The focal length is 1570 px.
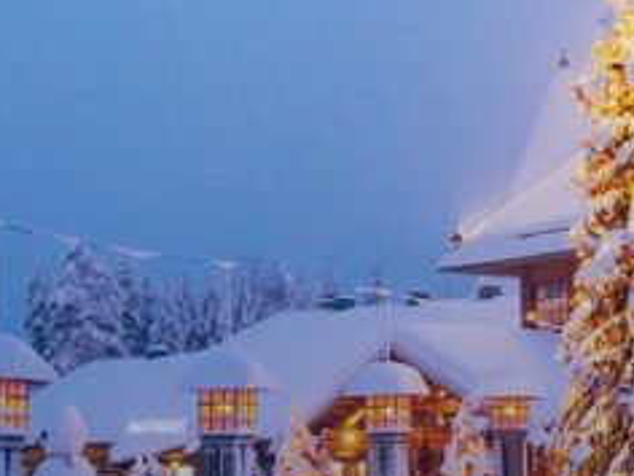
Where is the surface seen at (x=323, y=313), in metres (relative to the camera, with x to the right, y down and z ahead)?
(0.24, 2.58, 53.89)

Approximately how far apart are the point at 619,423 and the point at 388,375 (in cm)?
484

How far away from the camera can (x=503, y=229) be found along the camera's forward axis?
41158 mm

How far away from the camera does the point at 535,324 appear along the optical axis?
4100 centimetres

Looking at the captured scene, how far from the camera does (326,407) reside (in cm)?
4108

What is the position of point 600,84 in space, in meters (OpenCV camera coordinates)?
(4.42, -2.38, 24.48)

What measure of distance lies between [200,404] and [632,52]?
28.4 ft

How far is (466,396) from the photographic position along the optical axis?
1456 inches

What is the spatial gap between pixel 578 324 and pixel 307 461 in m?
15.1

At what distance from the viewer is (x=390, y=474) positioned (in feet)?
87.9

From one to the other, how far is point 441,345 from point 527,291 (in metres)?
3.66

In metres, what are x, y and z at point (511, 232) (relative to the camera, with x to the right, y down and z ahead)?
(5.06, -0.14, 40.71)

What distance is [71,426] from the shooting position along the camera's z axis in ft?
140

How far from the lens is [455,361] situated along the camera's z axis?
38096mm

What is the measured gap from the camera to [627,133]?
24.1 m

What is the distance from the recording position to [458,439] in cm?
3630
